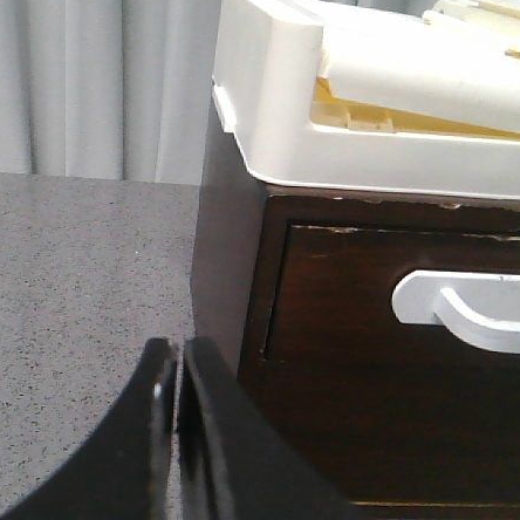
Give the lateral move that would center the gripper on the white handle at pixel (429,298). [m] Tell me briefly.
My estimate is 0.12 meters to the right.
How far does the arm still need to advance before the fingertips are even with the white handle at pixel (429,298), in m? Tell me briefly.
0.15 meters along the approach axis.
